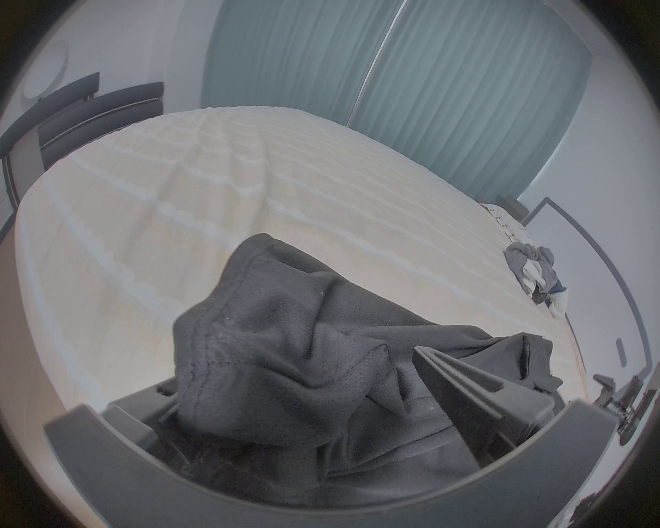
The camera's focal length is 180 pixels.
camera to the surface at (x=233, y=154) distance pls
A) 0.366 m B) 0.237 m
B
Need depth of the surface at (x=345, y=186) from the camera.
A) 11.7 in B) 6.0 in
A
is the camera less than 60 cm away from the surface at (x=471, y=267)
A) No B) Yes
B
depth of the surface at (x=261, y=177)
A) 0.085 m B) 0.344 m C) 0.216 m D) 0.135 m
C
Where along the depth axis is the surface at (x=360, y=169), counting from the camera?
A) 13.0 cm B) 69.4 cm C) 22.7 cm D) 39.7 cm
D
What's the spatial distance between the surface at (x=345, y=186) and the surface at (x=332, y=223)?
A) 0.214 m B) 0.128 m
B
